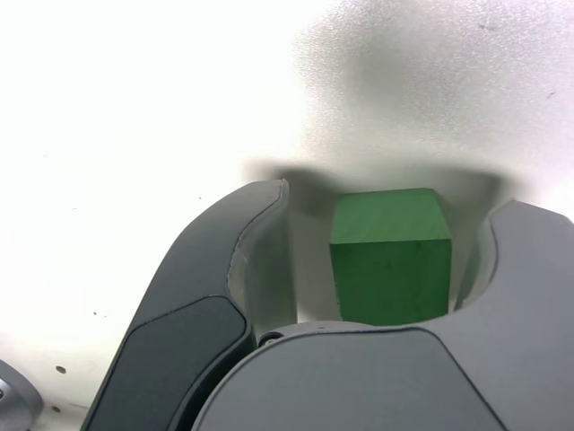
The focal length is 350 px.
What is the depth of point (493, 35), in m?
0.114
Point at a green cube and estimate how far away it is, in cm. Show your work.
Position in the image: (390, 259)
Opposite edges: (332, 261), (451, 253)
Apparent span = √((451 - 332)² + (261 - 253)²) = 119 px
Actual span ≈ 3.9 cm
Depth = focal length × actual span / apparent span = 350 × 3.9 / 119 = 11.5 cm
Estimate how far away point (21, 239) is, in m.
0.207
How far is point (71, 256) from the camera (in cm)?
20.6
